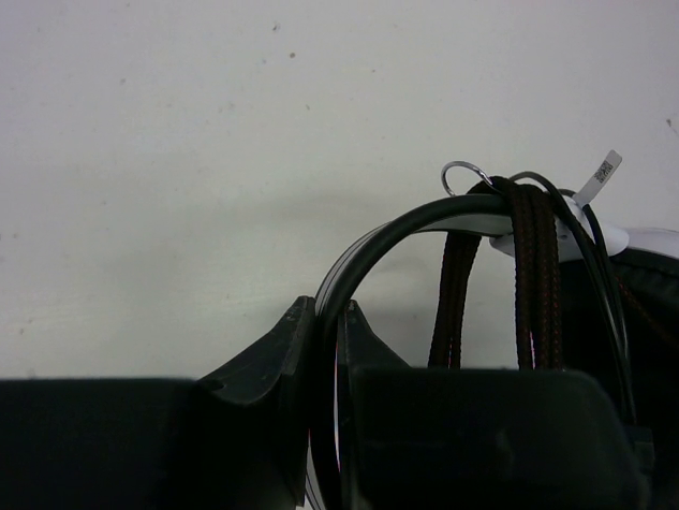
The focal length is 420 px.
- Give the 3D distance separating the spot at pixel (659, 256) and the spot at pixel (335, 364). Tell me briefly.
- About 0.140 m apart.
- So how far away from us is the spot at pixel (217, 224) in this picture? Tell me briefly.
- Looks like 0.292 m.
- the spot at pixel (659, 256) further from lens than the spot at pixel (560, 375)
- Yes.
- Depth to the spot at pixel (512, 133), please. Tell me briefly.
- I'd estimate 0.395 m.
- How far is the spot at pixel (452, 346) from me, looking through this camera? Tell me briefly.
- 0.183 m or so.
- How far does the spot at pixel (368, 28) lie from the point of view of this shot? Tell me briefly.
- Approximately 0.373 m.
